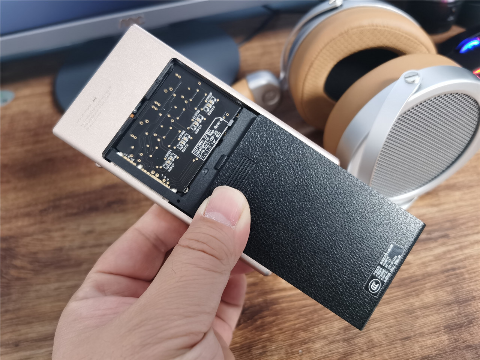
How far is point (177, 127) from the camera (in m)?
0.180
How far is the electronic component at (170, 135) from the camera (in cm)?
18.2
